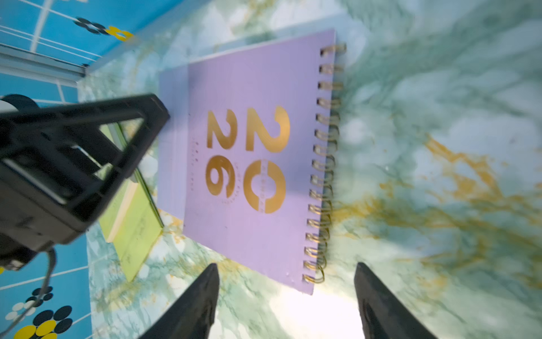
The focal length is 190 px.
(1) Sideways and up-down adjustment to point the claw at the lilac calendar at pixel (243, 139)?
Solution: Move the gripper 3.1 cm left and 3.9 cm up.
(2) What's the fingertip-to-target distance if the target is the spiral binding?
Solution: It's 4.1 cm.
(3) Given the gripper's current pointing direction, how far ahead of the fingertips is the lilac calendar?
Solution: 7.9 cm.
